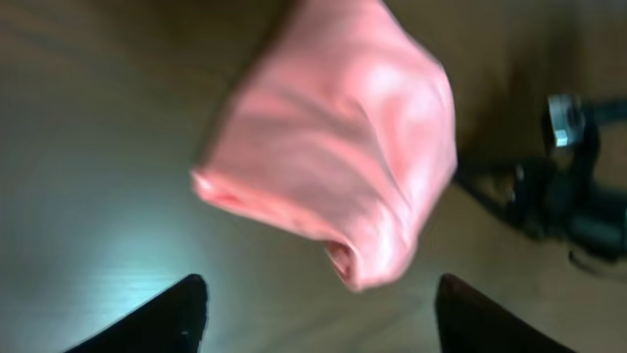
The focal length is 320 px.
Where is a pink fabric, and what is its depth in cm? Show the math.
Pixel: (329, 163)
Edges: (290, 230), (407, 36)
Apparent size = sqrt((407 - 290)**2 + (230 - 36)**2) = 227 px
Physical size ~ 15.0 cm
Distance from the camera = focal length * physical size / apparent size = 320 * 15.0 / 227 = 21.1 cm
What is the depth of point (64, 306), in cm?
20.1
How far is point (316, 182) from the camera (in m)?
0.19
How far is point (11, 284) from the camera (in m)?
0.19
